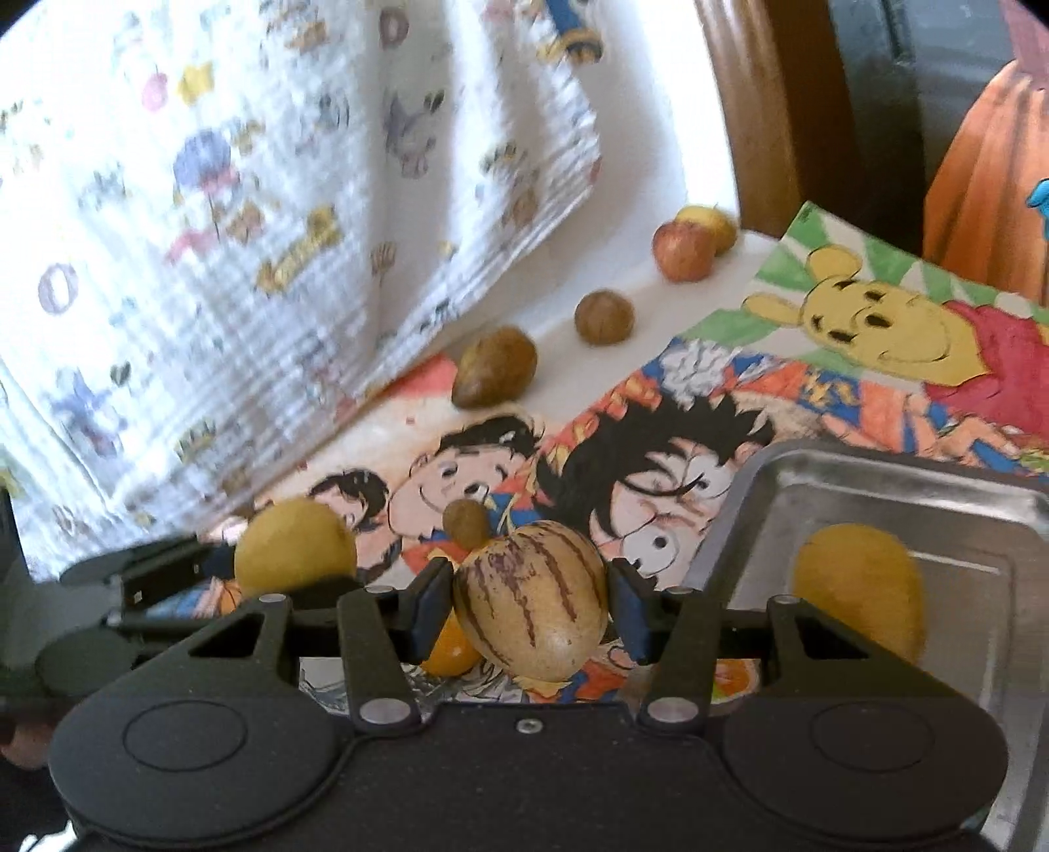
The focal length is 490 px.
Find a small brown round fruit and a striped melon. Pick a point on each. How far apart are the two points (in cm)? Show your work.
Small brown round fruit: pixel (466, 521), depth: about 25.8 cm
Striped melon: pixel (532, 599), depth: about 12.3 cm
Difference across the image: about 3.4 cm
Depth difference = 25.8 - 12.3 = 13.5 cm
Straight-line distance = sqrt(difference across the image^2 + depth difference^2) = sqrt(3.4^2 + 13.5^2) = 13.9 cm
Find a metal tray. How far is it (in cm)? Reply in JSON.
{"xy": [918, 485], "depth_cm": 19.1}
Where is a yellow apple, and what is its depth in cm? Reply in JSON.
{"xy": [711, 223], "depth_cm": 43.8}
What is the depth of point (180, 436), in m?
0.267
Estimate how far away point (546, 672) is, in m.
0.124
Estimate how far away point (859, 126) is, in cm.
42.2
